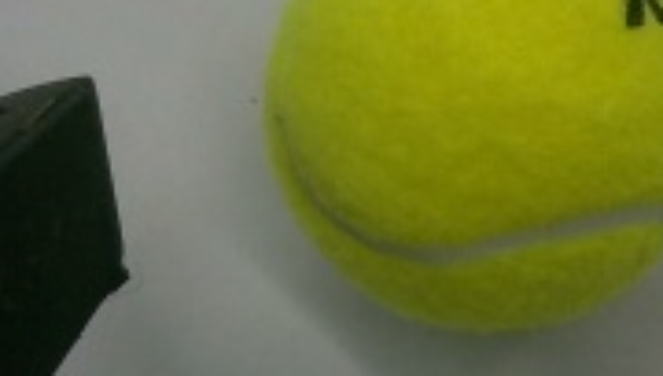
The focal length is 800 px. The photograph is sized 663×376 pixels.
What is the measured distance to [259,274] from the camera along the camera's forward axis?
15.5 centimetres

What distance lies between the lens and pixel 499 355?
0.472ft

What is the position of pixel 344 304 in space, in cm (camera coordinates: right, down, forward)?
(0.3, 2.1, 15.1)

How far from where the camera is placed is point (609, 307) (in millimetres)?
142

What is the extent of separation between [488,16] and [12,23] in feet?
0.402

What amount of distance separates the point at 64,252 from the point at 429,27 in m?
0.045

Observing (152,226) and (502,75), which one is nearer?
(502,75)

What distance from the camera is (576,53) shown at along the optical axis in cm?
8.9

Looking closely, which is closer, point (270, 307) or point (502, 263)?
point (502, 263)

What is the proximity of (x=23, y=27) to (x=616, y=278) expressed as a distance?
134 millimetres

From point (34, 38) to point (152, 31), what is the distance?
25mm

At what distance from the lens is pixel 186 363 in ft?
0.503

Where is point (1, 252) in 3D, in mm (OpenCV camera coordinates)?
(-28, 5, 75)

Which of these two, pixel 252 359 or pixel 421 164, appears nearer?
pixel 421 164

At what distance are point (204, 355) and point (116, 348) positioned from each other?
0.016 metres

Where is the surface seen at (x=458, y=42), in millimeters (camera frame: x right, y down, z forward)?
(15, -17, 90)

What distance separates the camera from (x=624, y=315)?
0.142m

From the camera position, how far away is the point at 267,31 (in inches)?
6.60

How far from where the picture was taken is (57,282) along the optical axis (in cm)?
8.3

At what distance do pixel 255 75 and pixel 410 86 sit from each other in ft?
0.258

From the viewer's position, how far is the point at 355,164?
0.318 ft
